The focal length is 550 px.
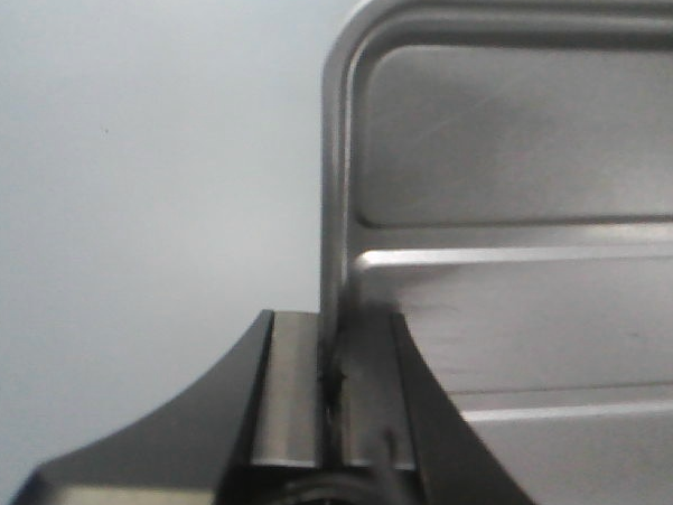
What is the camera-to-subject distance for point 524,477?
152 millimetres

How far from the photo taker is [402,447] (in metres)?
0.079

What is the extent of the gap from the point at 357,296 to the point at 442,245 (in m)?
0.022

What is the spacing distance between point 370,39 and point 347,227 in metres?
0.037

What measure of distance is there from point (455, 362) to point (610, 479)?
0.061m

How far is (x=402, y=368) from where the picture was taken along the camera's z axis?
9.8 cm

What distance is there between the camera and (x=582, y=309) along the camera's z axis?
5.38 inches

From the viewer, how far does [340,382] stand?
0.329 ft

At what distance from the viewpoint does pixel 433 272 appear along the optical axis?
0.125 m

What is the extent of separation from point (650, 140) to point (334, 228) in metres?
0.073

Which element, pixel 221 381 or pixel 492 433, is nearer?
pixel 221 381

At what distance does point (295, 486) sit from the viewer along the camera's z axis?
80 mm

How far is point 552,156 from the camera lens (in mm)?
123

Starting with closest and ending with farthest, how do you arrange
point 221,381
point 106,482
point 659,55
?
point 106,482, point 221,381, point 659,55

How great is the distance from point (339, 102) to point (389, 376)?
0.166 feet

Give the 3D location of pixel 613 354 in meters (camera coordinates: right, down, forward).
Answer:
(0.070, 0.026, 0.144)

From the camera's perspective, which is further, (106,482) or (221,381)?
(221,381)

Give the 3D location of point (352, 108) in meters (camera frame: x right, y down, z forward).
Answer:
(0.003, -0.028, 0.108)

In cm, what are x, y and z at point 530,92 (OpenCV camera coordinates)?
(4.0, -3.4, 11.7)

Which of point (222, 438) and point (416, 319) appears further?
point (416, 319)

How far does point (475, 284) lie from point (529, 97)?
42 mm

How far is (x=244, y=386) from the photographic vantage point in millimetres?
89

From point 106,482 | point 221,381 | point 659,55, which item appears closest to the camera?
point 106,482
